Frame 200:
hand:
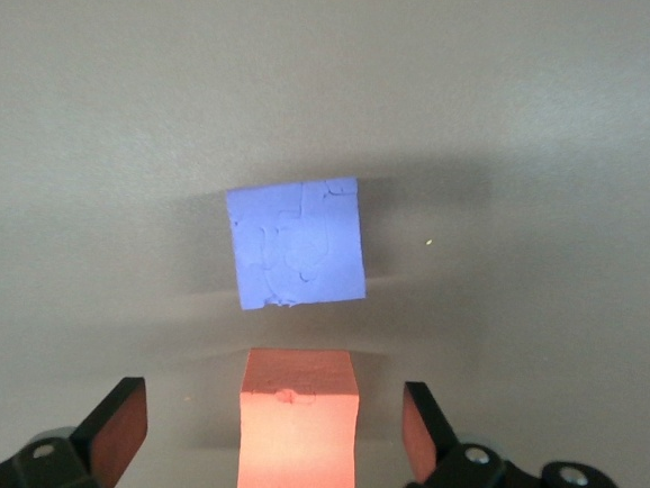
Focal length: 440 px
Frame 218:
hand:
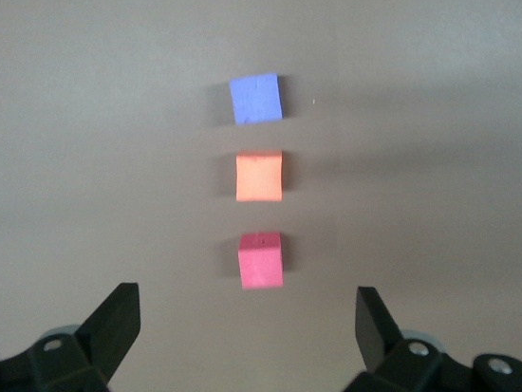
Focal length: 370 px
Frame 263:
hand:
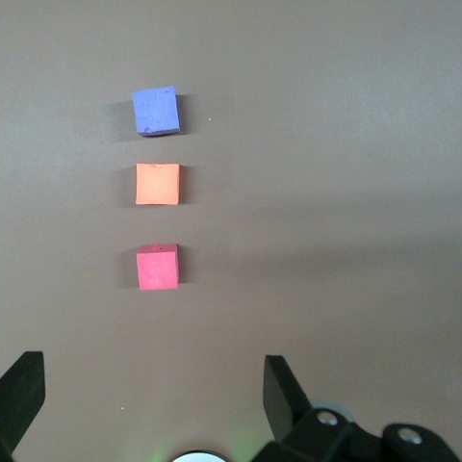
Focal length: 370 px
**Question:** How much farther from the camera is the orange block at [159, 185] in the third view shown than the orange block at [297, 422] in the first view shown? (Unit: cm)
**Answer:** 32.8 centimetres

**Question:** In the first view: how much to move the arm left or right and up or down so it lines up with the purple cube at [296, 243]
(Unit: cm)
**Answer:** right by 0.7 centimetres; up by 5.7 centimetres

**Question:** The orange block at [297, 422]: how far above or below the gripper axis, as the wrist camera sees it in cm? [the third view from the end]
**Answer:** down by 3.7 centimetres

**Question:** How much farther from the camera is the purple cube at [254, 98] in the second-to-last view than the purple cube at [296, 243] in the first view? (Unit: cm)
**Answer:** 26.8 centimetres

